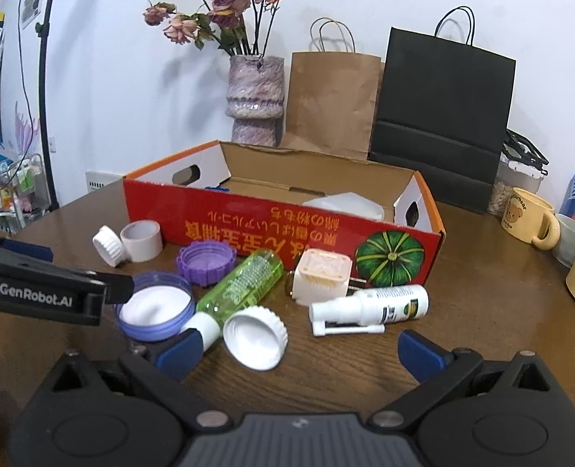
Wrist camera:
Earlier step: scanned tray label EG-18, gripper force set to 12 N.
> How far apart are the red cardboard box located at [284, 232] and the spot at pixel [216, 272] in real space, point to point? Answer in cm.
7.0 centimetres
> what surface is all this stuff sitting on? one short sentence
The items are on a dark wooden tabletop.
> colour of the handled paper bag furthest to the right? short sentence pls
That bag is black.
> How far is the red cardboard box located at [284, 232] from me, looking through this camera? Answer in cm.
26.7 centimetres
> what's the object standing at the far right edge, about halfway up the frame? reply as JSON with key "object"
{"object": "mug"}
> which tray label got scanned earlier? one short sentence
The scanned tray label was EG-18.
> Less than 40 centimetres from the camera: is that where the point located at [371, 306] is?
Yes
